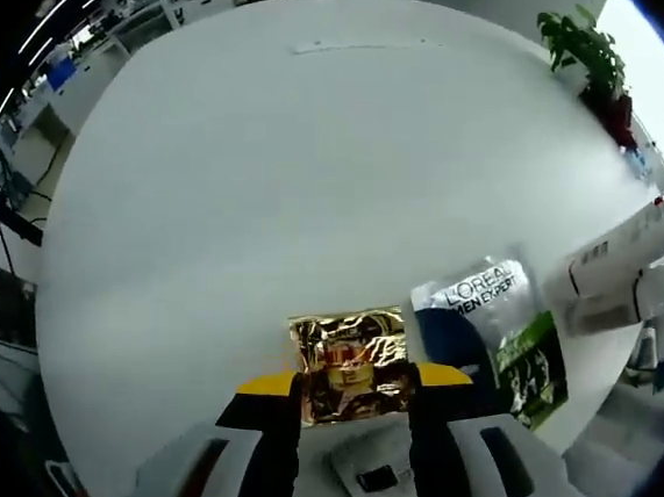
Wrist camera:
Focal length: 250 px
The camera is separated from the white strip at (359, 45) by 10.9 inches.
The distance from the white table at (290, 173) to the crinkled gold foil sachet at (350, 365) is 5.6 inches.
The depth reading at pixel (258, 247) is 6.4 inches.
